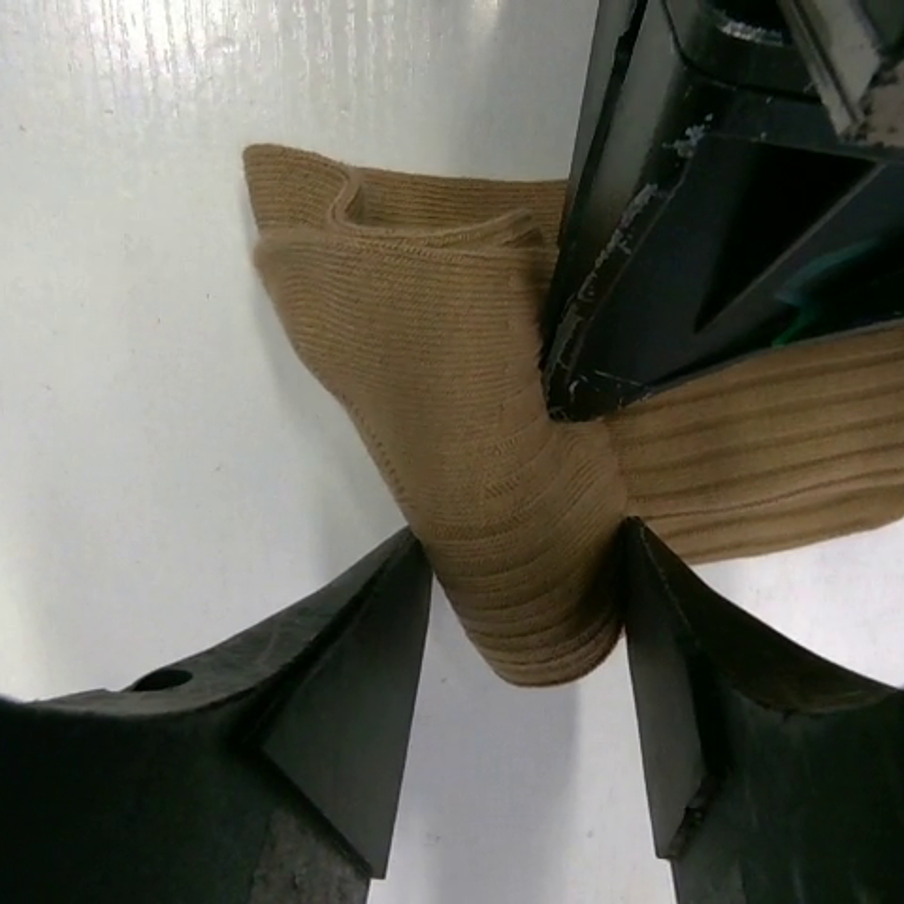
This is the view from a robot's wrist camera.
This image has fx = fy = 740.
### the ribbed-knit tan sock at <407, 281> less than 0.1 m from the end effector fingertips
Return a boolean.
true

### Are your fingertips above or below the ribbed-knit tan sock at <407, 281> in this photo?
below

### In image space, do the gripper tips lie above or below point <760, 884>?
above

